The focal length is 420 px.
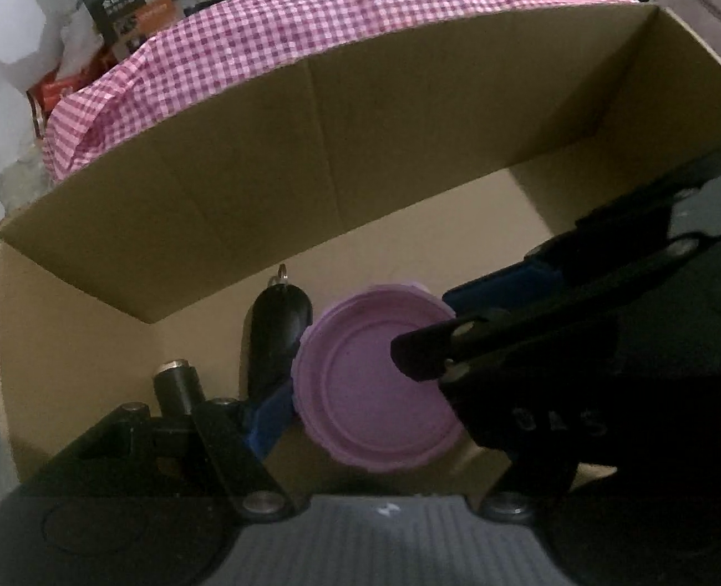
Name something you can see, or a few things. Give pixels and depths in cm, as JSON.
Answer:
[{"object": "big brown cardboard box", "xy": [438, 140], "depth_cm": 17.3}, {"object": "pink checked cloth", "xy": [360, 11], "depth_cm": 26.3}, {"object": "purple lid", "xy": [377, 383], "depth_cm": 15.9}, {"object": "black key fob", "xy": [272, 327], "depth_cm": 17.9}]

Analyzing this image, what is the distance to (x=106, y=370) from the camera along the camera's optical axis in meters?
0.137

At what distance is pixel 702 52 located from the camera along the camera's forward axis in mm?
118

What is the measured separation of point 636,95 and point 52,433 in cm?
29.0

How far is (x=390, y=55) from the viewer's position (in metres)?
0.122

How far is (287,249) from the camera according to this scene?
0.201 metres

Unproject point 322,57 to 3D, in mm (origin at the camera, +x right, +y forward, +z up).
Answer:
(-13, 113, 72)

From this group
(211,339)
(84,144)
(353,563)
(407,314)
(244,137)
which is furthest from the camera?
(84,144)

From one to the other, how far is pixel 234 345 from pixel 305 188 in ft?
0.271

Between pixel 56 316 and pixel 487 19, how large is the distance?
0.183m

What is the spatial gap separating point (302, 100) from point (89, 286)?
111 mm

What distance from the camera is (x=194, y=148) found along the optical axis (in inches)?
4.81

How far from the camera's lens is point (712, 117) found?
0.130 metres

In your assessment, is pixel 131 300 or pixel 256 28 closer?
pixel 131 300

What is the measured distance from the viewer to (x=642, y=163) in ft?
0.628

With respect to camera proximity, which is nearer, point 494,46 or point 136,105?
point 494,46

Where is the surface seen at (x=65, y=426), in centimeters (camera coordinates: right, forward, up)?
(-9.0, 9.9, -4.0)

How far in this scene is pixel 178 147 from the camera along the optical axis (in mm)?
118
